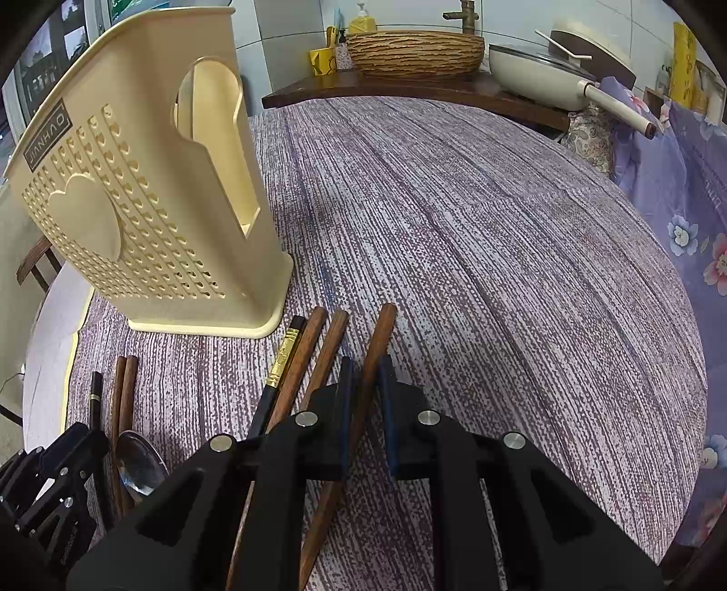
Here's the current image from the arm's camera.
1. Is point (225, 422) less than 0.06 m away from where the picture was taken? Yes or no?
no
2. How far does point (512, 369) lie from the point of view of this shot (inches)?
4.8
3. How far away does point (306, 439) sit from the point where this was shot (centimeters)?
7.2
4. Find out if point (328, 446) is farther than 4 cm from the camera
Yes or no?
yes
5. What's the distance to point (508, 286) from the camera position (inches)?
6.0
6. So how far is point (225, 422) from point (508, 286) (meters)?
0.174
